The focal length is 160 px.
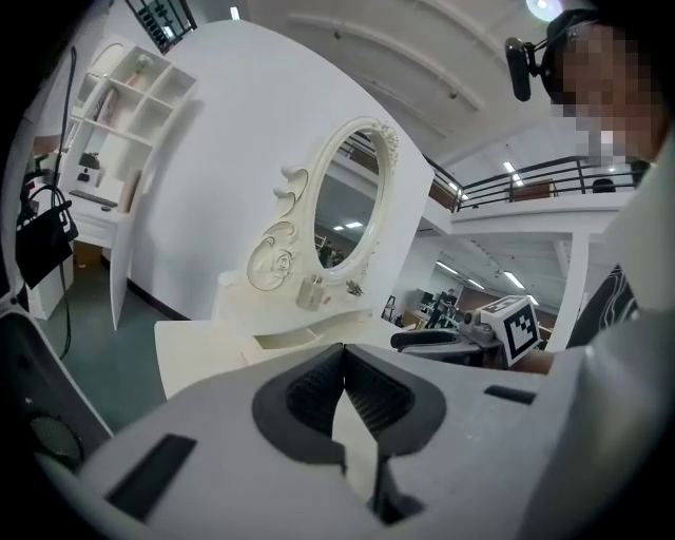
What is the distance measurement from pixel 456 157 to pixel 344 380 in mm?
5446

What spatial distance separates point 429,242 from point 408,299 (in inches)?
67.83

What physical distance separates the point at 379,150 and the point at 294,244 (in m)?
0.577

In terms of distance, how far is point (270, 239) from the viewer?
349mm

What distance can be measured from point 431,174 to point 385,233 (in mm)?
882

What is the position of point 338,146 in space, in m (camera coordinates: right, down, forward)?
(-0.003, -0.332, 0.370)

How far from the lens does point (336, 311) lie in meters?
0.525

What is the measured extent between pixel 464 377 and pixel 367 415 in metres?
0.061

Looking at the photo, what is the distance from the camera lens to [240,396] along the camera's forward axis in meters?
0.047

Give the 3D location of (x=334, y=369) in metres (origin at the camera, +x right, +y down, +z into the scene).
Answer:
(-0.003, 0.064, 0.090)

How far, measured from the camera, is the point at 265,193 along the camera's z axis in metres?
0.332

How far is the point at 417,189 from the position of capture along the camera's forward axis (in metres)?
1.044

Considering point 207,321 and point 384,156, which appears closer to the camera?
point 207,321

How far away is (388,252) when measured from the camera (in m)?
0.996

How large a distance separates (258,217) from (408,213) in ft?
3.337

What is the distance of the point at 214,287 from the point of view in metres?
0.307

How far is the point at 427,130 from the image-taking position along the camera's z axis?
11.777 ft

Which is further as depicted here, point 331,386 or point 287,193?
point 287,193

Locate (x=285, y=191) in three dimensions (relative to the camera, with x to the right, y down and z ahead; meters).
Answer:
(-0.123, -0.176, 0.334)

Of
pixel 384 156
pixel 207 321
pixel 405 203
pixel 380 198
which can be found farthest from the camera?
pixel 405 203

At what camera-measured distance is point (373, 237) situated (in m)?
0.788

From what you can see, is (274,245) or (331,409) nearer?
(331,409)

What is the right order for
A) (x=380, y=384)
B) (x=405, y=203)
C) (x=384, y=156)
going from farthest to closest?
(x=405, y=203), (x=384, y=156), (x=380, y=384)
